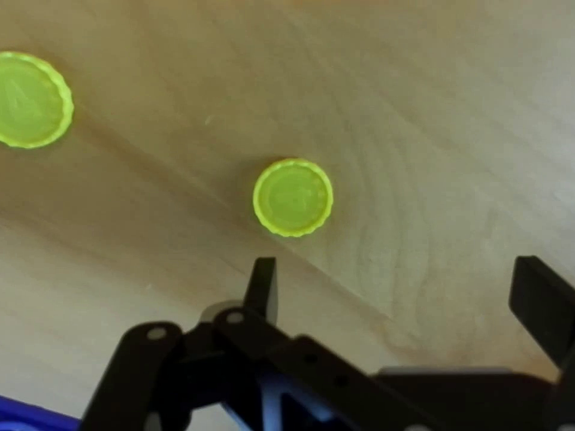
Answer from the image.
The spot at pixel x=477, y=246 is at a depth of 195 millimetres.
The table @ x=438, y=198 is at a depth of 185 millimetres.
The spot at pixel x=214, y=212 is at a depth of 180 millimetres.
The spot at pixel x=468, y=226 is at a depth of 191 millimetres.
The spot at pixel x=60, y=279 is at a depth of 186 millimetres.
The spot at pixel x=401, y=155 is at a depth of 177 millimetres.
